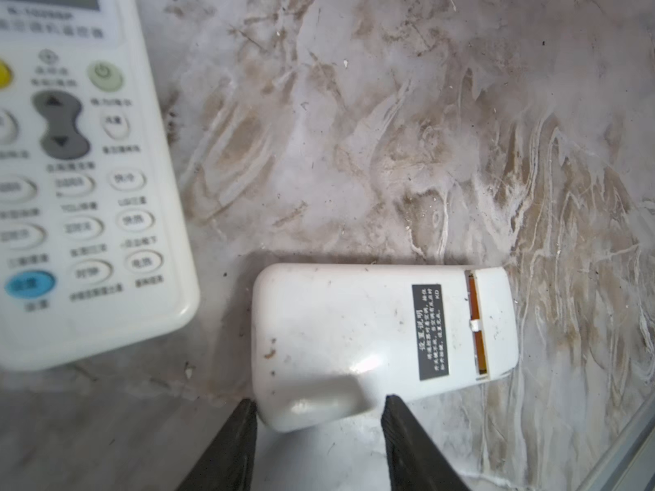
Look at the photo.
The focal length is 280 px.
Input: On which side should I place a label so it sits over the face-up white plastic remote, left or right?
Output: left
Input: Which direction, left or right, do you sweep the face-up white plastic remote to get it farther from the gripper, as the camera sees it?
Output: left
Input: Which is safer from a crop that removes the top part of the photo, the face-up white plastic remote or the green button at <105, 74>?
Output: the face-up white plastic remote
